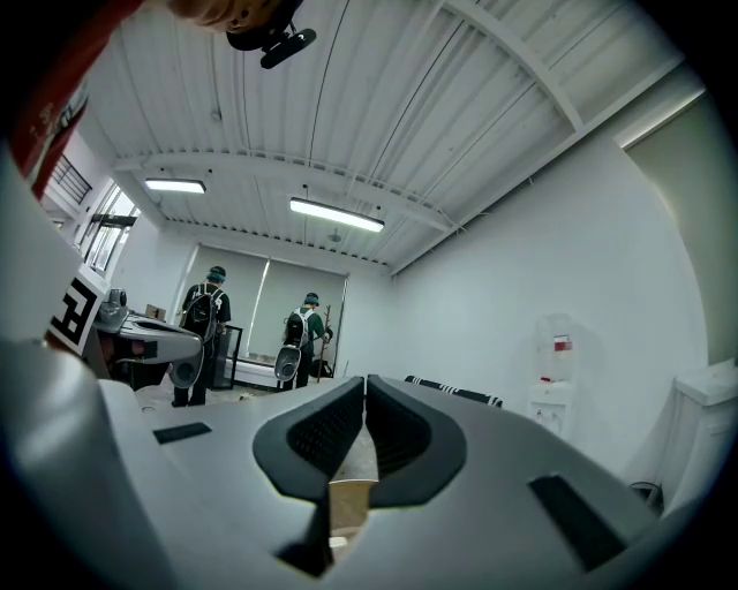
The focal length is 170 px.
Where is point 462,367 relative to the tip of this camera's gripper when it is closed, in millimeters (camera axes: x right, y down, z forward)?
(1138, 807, 1682)

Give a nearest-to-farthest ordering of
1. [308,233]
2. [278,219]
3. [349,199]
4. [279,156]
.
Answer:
[279,156] < [349,199] < [278,219] < [308,233]

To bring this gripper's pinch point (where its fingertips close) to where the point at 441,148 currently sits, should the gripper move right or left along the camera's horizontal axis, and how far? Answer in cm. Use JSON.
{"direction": "right", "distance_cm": 76.2}

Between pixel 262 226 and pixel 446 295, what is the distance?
3.513 meters

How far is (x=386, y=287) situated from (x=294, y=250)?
2213 millimetres

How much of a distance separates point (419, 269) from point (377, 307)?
1.255 metres

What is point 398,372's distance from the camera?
3011 millimetres

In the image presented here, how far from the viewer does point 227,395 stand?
6.622 feet

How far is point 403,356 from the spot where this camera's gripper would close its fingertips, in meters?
3.173

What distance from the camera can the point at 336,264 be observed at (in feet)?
12.318

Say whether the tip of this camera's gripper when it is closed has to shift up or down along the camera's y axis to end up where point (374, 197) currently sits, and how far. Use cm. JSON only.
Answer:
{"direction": "up", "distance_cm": 121.3}

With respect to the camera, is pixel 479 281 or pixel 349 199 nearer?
pixel 479 281

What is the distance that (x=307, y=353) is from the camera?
7.208 ft

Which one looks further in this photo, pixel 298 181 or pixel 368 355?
pixel 368 355

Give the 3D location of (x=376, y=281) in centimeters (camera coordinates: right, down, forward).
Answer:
(23.5, -27.2, 394.2)

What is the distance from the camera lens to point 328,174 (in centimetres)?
179.6

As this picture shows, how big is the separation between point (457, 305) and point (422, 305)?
2.500 feet

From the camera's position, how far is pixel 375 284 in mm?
3923

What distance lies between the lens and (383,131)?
1.310 meters

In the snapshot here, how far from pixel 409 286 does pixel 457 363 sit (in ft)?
5.813

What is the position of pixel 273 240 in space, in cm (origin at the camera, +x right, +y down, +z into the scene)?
(-199.0, -115.3, 340.5)

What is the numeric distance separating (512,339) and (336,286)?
10.767 ft

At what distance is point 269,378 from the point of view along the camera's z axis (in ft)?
9.174

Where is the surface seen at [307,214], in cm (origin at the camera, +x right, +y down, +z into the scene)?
(-97.1, -130.2, 264.2)

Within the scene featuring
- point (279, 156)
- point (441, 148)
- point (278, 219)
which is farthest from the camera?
point (278, 219)

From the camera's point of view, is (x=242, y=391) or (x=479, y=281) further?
(x=242, y=391)

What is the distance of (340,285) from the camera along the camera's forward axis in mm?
3855
